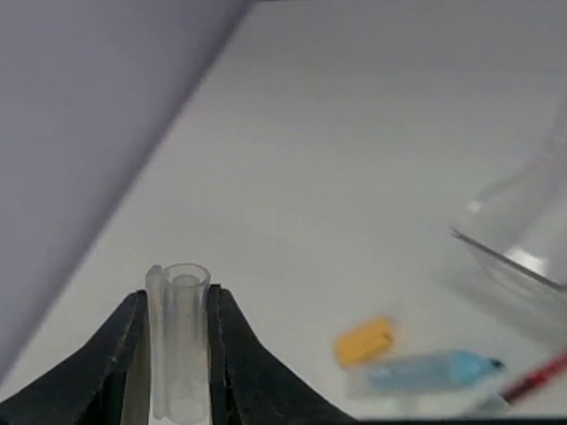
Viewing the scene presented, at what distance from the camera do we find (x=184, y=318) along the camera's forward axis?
14.1 cm

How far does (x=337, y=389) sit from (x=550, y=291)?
0.510 feet

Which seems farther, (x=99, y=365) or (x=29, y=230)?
(x=29, y=230)

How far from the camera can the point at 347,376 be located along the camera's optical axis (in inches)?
17.97

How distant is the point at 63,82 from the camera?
2.231 ft

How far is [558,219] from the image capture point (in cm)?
44.1

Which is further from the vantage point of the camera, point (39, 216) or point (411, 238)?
point (39, 216)

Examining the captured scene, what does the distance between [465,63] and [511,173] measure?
0.423 ft

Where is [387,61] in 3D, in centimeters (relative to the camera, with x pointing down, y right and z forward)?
(-14.3, 9.6, 61.7)

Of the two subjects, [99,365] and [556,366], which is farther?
[556,366]

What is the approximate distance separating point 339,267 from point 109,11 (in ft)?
1.330

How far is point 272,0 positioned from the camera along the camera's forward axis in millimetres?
820

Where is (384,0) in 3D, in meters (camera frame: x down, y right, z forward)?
(-0.217, 0.101, 0.668)

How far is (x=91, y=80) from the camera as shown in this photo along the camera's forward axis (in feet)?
2.308

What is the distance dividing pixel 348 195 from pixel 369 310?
0.113 meters

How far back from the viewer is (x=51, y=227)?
0.712 m

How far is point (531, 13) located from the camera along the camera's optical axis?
0.555 meters
